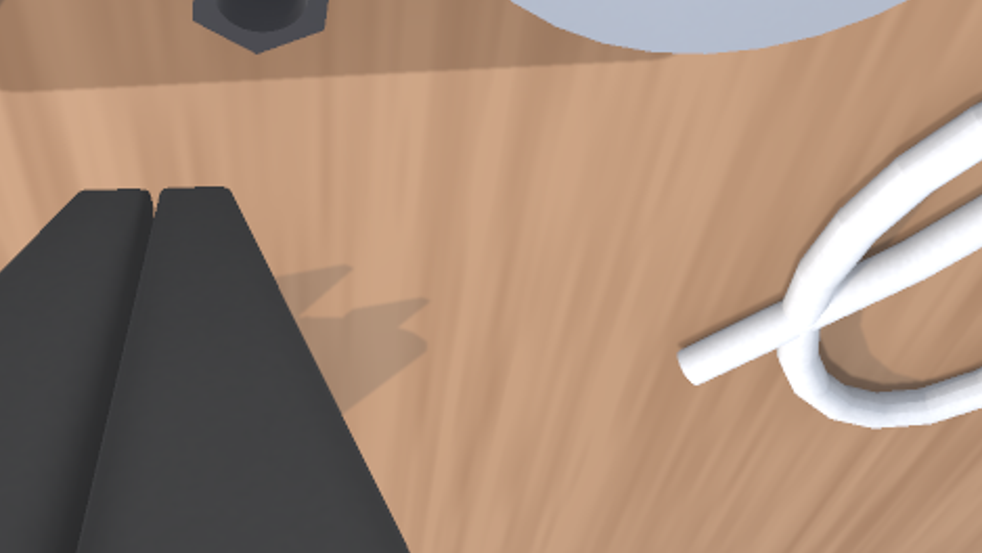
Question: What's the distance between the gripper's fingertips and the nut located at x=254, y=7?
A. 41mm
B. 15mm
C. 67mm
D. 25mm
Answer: D

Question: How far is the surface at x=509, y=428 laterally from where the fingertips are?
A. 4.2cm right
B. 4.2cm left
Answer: A

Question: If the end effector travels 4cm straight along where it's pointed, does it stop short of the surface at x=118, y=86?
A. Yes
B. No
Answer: B

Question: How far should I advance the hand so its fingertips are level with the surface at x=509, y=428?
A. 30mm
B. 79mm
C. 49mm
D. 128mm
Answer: A

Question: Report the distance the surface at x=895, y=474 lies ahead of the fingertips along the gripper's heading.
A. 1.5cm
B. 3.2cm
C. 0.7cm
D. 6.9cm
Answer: B

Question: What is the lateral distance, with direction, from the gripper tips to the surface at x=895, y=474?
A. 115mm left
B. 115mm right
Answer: B

